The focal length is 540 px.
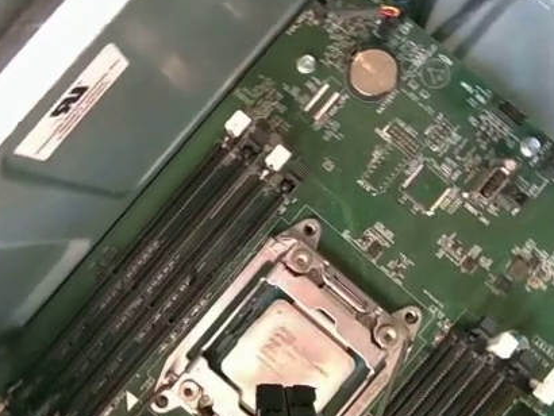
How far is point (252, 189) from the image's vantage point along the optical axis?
0.22m

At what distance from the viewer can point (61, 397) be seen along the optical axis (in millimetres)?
217

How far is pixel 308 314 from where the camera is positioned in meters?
0.22

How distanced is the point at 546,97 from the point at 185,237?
0.565 feet

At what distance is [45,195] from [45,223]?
0.77 inches

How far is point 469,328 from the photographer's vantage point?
21.9cm

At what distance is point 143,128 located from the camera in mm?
169

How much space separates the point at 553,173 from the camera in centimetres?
22.7

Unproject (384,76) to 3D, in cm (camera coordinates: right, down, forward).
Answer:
(4.4, -5.4, 22.2)

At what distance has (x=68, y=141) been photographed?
0.407ft

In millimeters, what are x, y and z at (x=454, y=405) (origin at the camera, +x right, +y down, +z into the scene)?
(73, 81, 223)

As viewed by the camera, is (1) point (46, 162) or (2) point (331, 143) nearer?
(1) point (46, 162)

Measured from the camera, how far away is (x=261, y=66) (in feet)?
0.74

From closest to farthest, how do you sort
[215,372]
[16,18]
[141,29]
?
[16,18] → [141,29] → [215,372]

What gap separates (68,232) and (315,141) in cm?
10.5

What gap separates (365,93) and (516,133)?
68 millimetres

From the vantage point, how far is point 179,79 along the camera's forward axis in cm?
16.2

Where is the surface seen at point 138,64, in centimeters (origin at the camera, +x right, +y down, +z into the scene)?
(-3.3, -3.5, 12.7)

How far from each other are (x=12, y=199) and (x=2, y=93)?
54 millimetres

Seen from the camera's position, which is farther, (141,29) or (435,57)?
(435,57)

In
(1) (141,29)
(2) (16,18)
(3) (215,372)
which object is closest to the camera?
(2) (16,18)

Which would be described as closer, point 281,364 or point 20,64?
point 20,64

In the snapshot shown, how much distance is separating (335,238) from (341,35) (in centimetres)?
8.6
